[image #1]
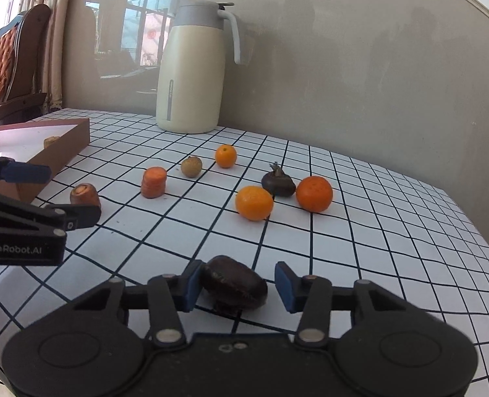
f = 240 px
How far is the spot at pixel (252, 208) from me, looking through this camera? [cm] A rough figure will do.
23 centimetres
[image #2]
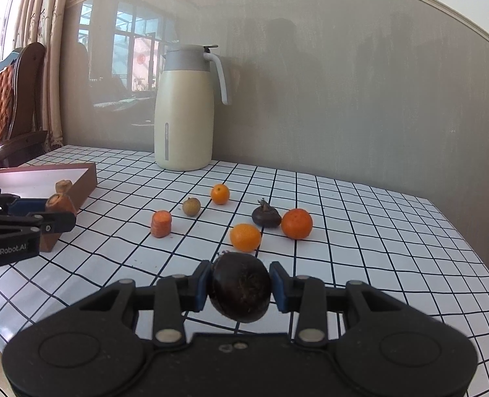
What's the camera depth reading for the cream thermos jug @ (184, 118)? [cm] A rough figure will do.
47 centimetres
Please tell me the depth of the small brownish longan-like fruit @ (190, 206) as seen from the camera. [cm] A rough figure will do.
35 centimetres
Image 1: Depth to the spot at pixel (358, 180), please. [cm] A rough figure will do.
39 centimetres
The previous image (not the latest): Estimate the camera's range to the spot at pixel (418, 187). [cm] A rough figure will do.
43 centimetres
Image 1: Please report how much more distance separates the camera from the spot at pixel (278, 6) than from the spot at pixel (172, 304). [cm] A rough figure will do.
34 centimetres
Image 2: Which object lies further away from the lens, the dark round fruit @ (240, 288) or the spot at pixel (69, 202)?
the spot at pixel (69, 202)
